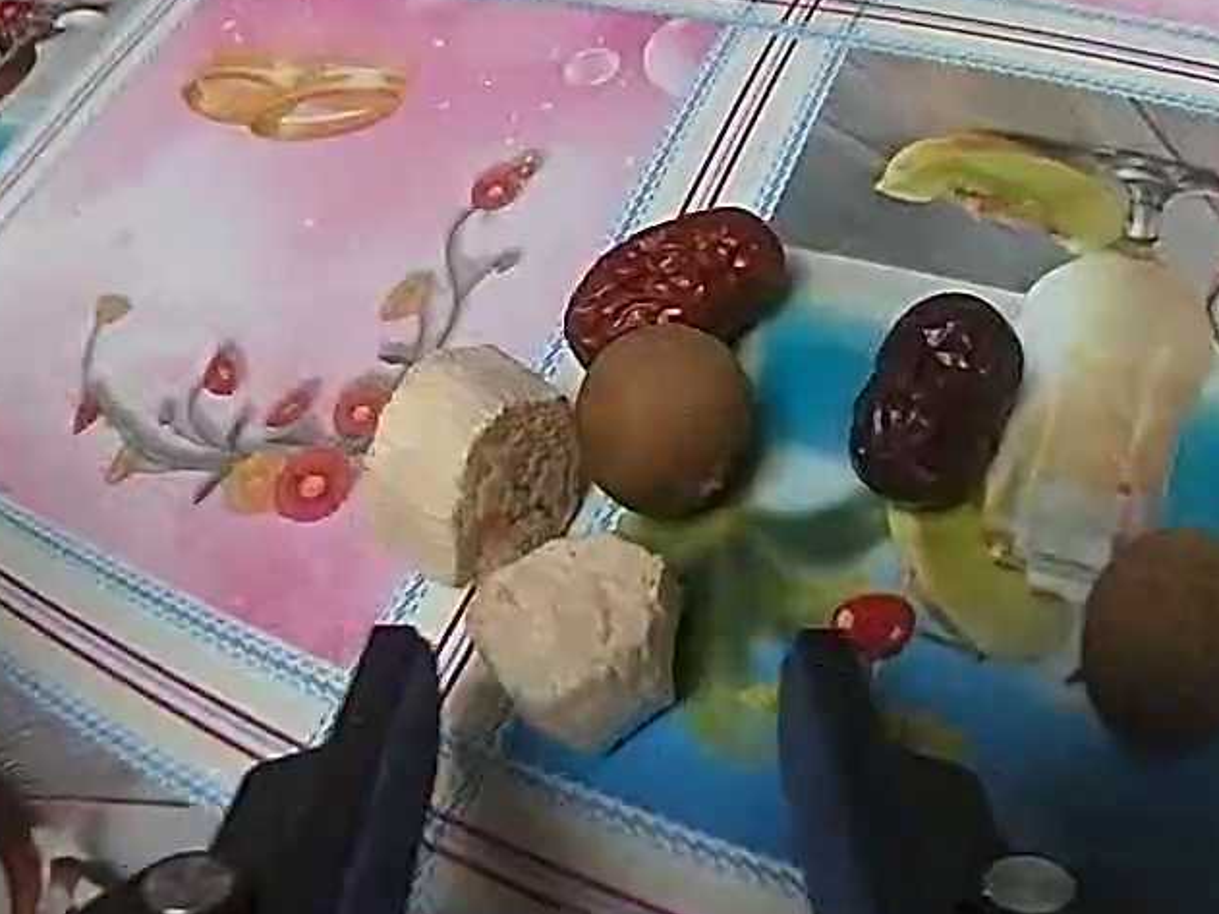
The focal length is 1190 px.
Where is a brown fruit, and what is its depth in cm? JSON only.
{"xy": [671, 391], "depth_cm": 13.6}
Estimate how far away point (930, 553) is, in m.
0.136
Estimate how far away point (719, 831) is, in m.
0.120
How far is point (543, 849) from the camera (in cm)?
12.3
